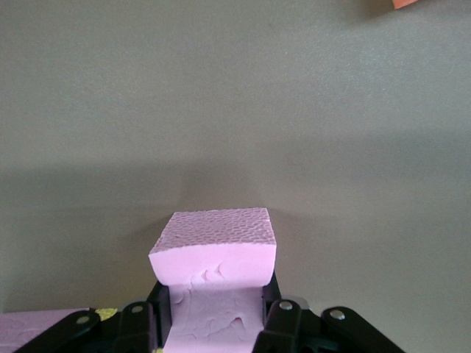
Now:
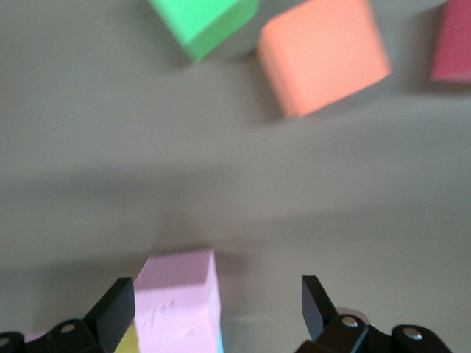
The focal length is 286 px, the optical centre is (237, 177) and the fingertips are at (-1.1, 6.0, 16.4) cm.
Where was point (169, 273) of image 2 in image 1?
[212, 227]
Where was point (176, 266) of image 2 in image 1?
[221, 221]
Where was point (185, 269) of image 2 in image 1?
[234, 224]
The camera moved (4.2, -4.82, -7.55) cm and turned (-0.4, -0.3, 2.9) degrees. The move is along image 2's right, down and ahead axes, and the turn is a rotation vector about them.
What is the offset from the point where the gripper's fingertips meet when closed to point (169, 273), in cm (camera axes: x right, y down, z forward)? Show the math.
Match in image 1: (212, 227)
Lens distortion: small
Corrected for the turn = (212, 227) rotated by (0.4, 0.3, -2.9) degrees = (216, 226)
Disparity in x = 216 - 169 = 47 px
Pixels from centre = 216 - 237 = -21 px
Depth = (focal length × move right - pixels from centre × move ahead) / disparity = (286 × 4.2 - (-21) × (-7.55)) / 47 = (1201.2 - 158.55) / 47 = 1042.65 / 47 = 22.2 cm
Right of the camera = (x - centre x) × depth / focal length = (169 - 237) × 22.2 / 286 = -5.3 cm
Down from the camera = (y - centre y) × depth / focal length = (273 - 177) × 22.2 / 286 = 7.5 cm
Offset = (right, down, depth) - fingertips = (-5.3, 7.5, 22.2) - (-1.1, 6.0, 16.4) = (-4.2, 1.5, 5.8) cm
Between the fingers? no
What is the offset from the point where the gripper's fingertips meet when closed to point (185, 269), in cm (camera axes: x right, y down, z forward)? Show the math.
Match in image 1: (234, 224)
Lens distortion: small
Corrected for the turn = (234, 224) rotated by (0.4, 0.3, -2.9) degrees = (238, 222)
Disparity in x = 238 - 185 = 53 px
Pixels from centre = 238 - 237 = 1 px
Depth = (focal length × move right - pixels from centre × move ahead) / disparity = (286 × 4.2 - 1 × (-7.55)) / 53 = (1201.2 - (-7.55)) / 53 = 1208.75 / 53 = 22.8 cm
Right of the camera = (x - centre x) × depth / focal length = (185 - 237) × 22.8 / 286 = -4.1 cm
Down from the camera = (y - centre y) × depth / focal length = (269 - 177) × 22.8 / 286 = 7.3 cm
Offset = (right, down, depth) - fingertips = (-4.1, 7.3, 22.8) - (-1.1, 6.0, 16.4) = (-3.0, 1.3, 6.4) cm
Between the fingers? no
